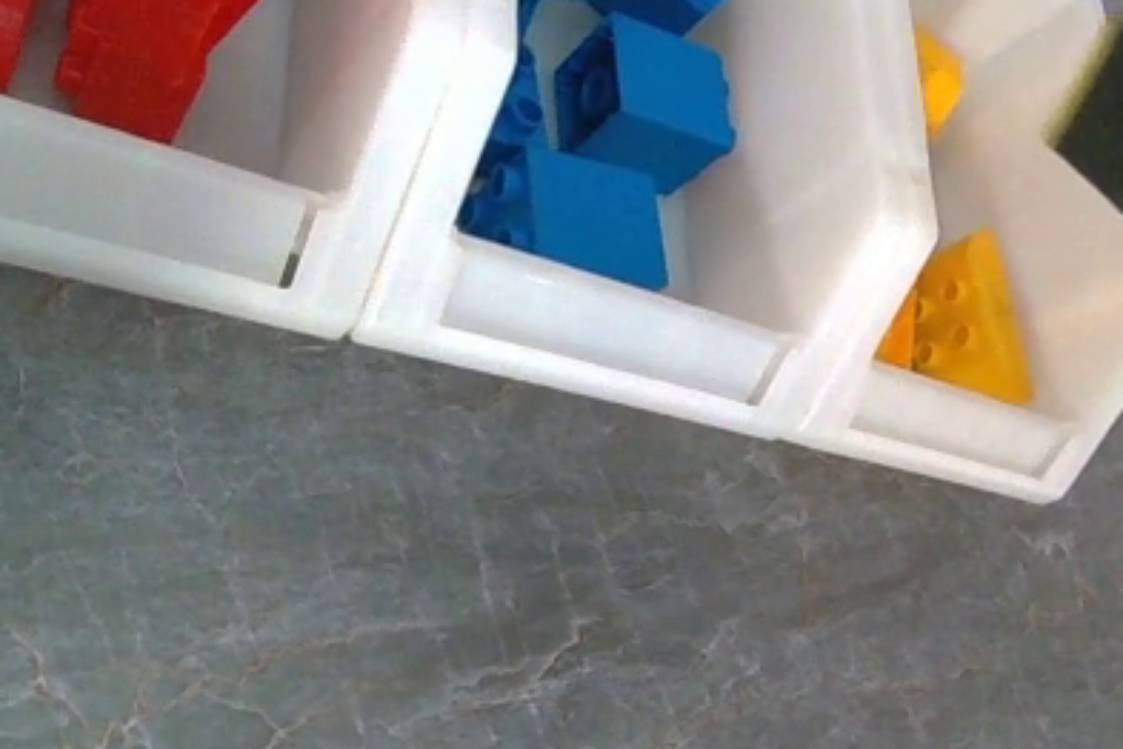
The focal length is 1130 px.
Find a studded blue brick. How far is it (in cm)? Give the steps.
Position in the image: (638, 92)
Edges: (563, 65), (732, 142)
Span in the image = sqrt((732 - 563)^2 + (142 - 65)^2) = 186 px
Real span: about 5.3 cm
Depth = focal length * real span / span in the image = 1130 * 5.3 / 186 = 32.2 cm
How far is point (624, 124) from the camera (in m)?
0.302
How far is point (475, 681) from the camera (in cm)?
26.0
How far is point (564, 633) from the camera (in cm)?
27.8
